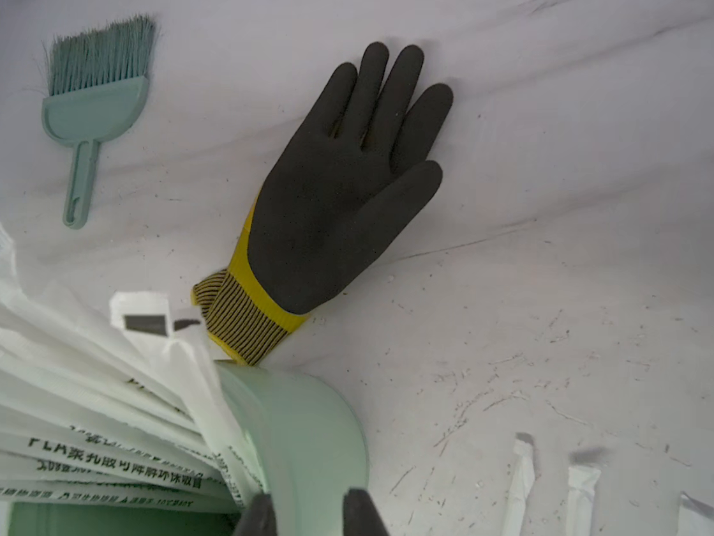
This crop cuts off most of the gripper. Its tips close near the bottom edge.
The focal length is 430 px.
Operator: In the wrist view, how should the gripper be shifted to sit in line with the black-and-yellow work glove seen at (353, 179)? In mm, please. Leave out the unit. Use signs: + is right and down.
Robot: [30, -9]
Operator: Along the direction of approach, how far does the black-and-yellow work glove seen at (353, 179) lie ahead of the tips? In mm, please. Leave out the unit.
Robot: 226
